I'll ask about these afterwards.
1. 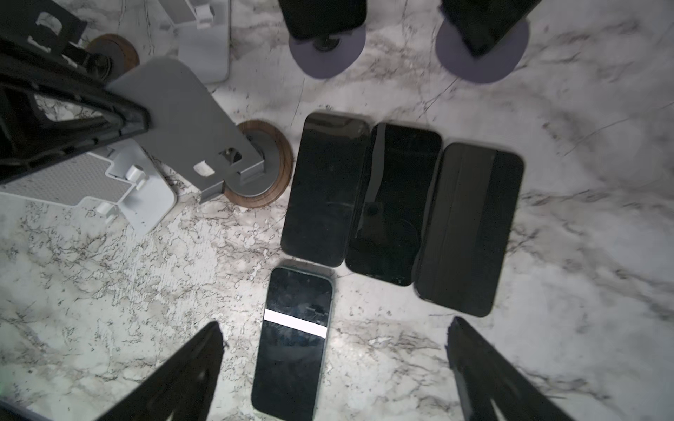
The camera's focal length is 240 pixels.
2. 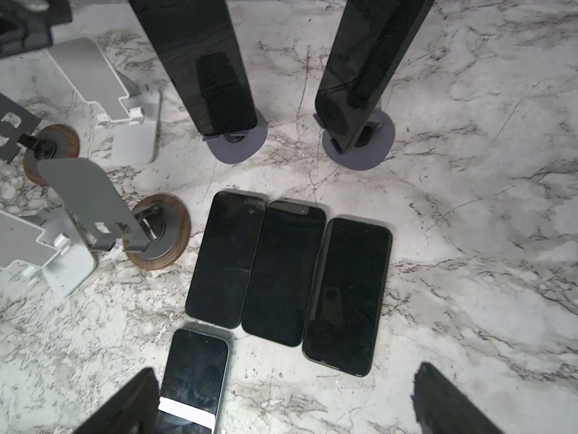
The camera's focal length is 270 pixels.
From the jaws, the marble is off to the right as seen in the photo.
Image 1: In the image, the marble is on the left.
